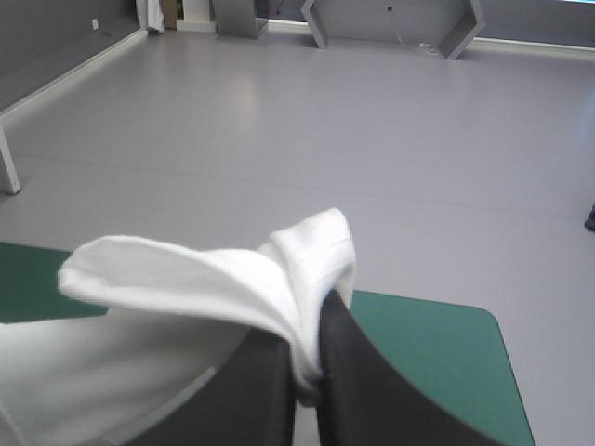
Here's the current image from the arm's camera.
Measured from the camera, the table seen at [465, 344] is 0.78 meters away.
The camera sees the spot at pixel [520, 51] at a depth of 5.31 meters.
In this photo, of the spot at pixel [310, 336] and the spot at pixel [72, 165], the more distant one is the spot at pixel [72, 165].
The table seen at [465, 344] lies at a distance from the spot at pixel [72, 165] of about 2.37 meters.
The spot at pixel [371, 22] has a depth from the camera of 5.16 meters.
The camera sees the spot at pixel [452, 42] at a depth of 4.96 meters.
